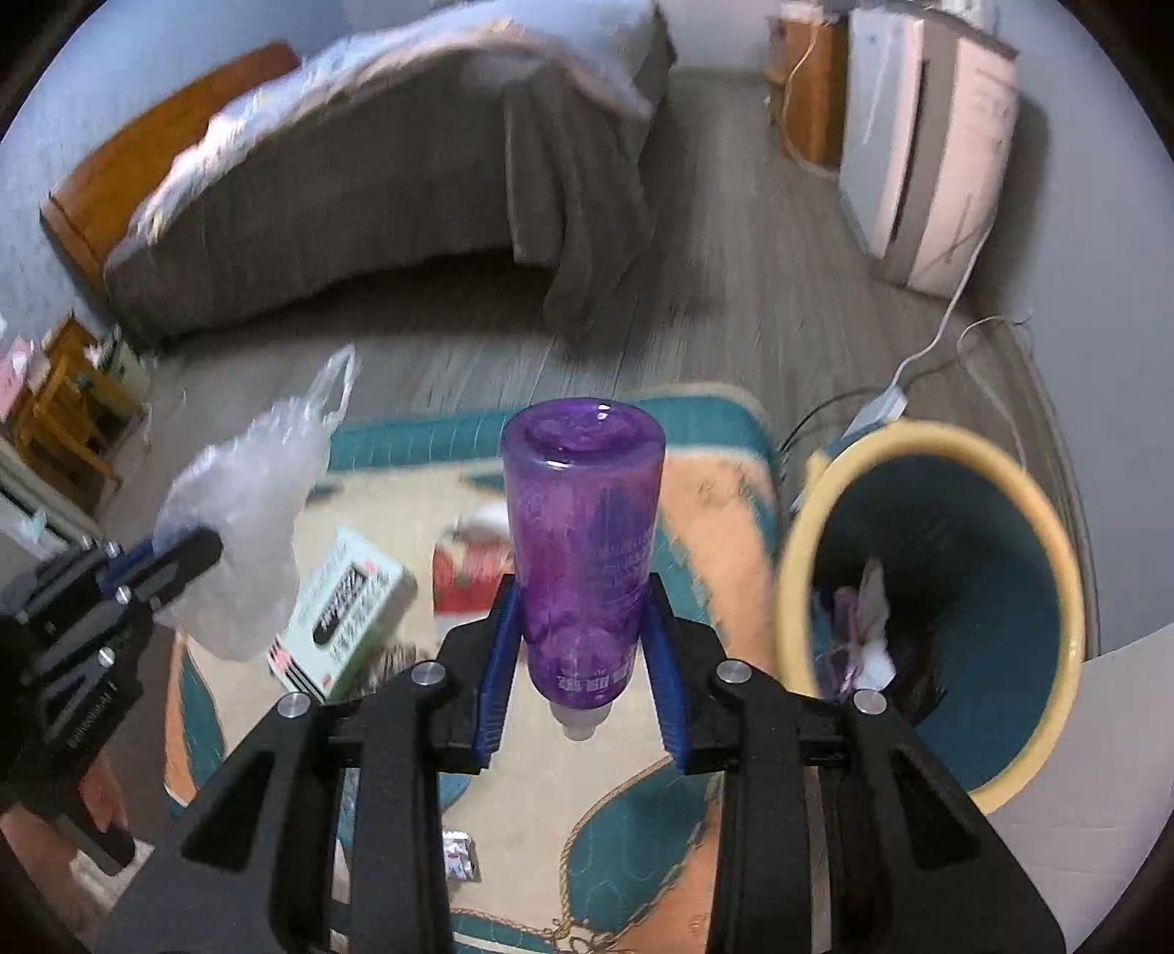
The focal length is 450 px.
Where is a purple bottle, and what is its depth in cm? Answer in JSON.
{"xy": [585, 461], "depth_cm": 7.5}
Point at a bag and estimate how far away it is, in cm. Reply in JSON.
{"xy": [246, 488], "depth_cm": 13.7}
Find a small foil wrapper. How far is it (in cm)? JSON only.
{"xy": [458, 846], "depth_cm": 19.2}
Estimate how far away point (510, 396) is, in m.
0.678
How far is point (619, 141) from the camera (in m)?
0.605
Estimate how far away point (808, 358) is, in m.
0.628
